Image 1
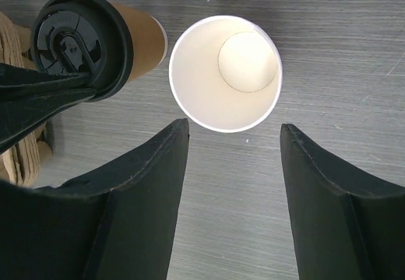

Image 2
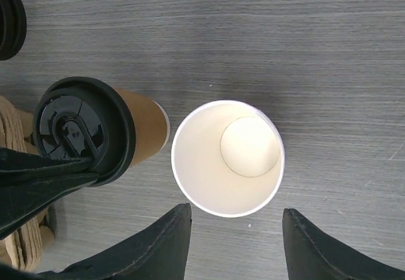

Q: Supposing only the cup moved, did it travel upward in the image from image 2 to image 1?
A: yes
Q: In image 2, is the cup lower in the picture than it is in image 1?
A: yes
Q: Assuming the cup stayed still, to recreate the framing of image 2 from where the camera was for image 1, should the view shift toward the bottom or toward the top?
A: toward the top
